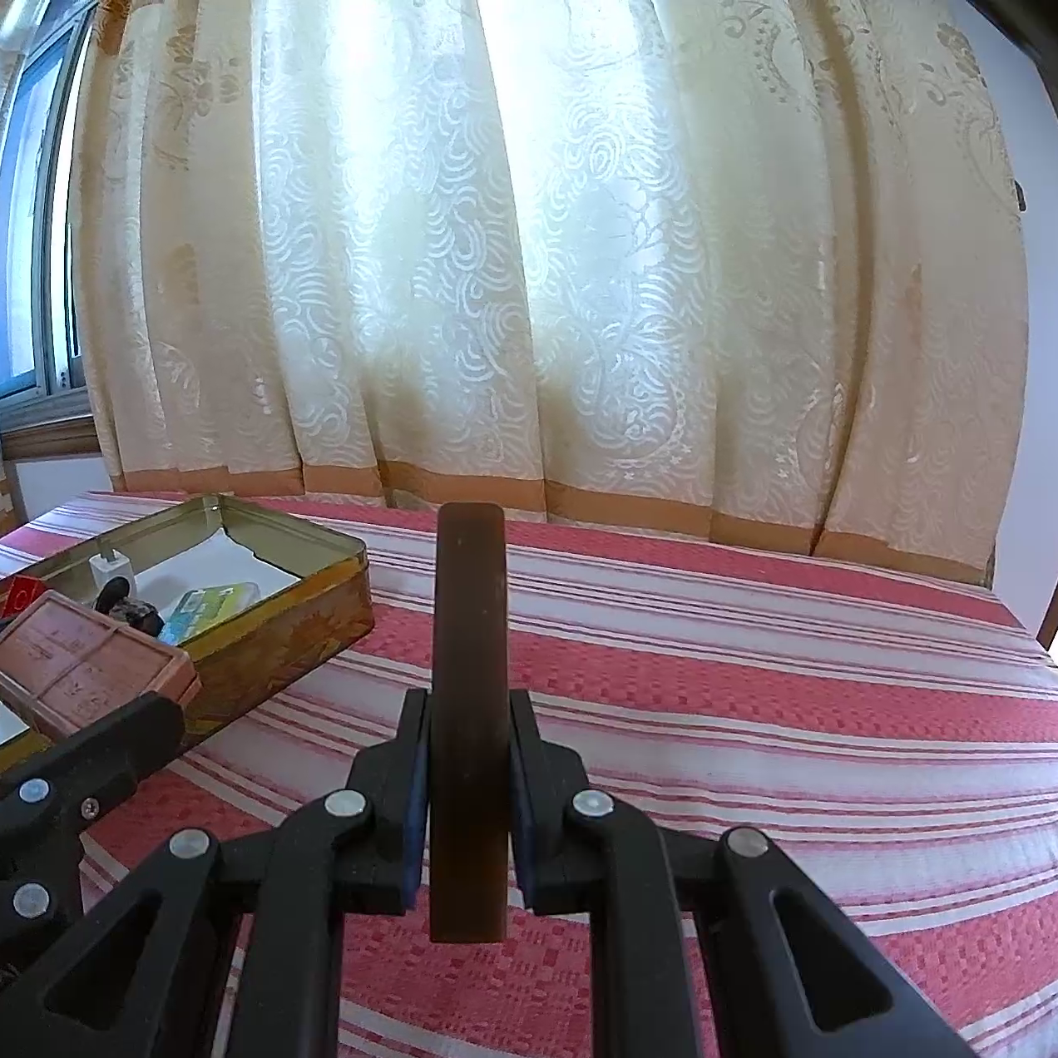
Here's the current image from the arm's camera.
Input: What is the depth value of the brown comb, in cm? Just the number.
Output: 10
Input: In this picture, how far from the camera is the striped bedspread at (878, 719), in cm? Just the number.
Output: 21
